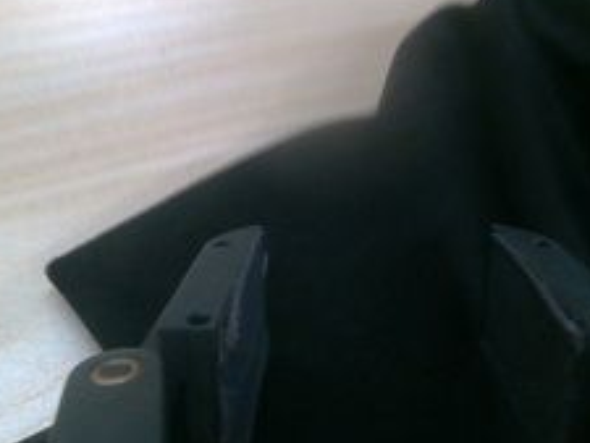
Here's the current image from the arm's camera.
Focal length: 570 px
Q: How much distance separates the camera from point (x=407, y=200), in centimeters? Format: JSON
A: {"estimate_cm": 13}
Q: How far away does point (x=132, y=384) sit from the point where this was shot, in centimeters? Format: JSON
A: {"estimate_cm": 6}
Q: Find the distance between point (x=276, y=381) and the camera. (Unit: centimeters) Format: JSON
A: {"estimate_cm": 11}
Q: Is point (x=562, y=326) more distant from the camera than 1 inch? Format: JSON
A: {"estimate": true}
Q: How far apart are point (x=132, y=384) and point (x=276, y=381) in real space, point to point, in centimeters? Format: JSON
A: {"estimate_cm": 5}
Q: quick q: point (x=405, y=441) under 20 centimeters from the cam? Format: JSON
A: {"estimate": true}
